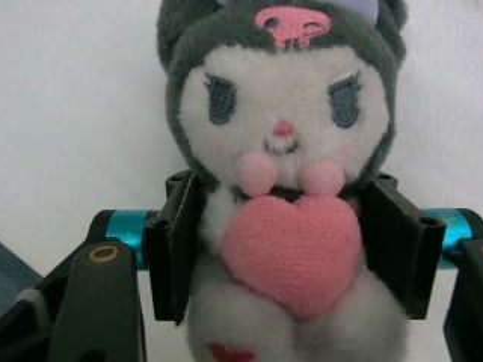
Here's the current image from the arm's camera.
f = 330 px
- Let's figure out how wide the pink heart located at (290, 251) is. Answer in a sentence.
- The span of the pink heart located at (290, 251) from edge to edge is 28 millimetres.
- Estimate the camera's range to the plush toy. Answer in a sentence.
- The plush toy appears at a camera distance of 72 millimetres.
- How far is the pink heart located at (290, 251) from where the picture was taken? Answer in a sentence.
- The pink heart located at (290, 251) is at a depth of 68 millimetres.
